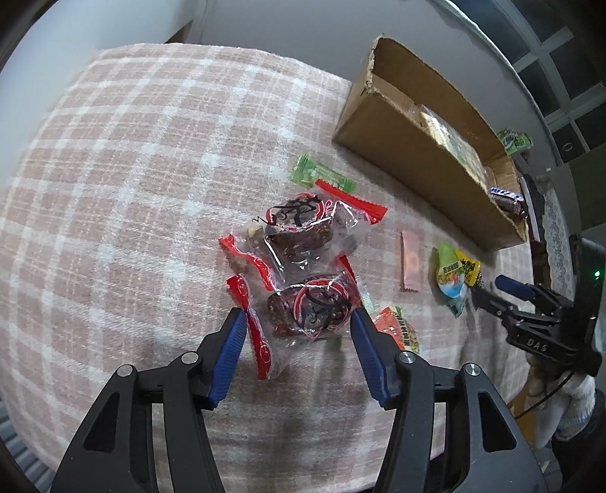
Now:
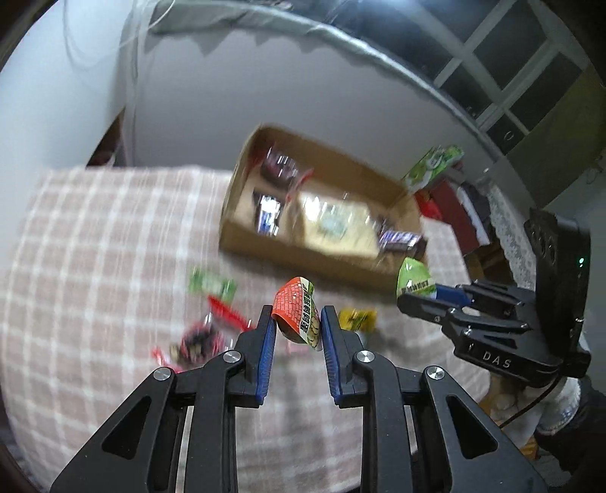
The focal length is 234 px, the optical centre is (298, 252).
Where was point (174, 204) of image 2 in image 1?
[275, 84]
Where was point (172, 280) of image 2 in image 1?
[268, 162]
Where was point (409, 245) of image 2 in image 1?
[515, 201]
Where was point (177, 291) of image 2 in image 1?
[274, 176]
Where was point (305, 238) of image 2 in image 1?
hidden
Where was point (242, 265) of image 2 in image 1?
[359, 166]
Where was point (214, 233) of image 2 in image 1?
[327, 124]
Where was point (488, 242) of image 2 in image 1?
[539, 240]
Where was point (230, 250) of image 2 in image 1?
[347, 146]
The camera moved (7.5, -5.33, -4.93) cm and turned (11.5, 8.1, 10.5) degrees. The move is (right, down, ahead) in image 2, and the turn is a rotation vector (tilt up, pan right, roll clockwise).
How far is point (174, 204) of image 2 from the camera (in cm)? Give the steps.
Match in image 1: (275, 84)
Lens distortion: too large to triangulate
Depth by eye ≈ 24.4 cm
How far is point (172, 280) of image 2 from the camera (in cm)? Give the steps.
Match in image 1: (268, 162)
Lens distortion: too large to triangulate
Depth by eye ≈ 20.9 cm
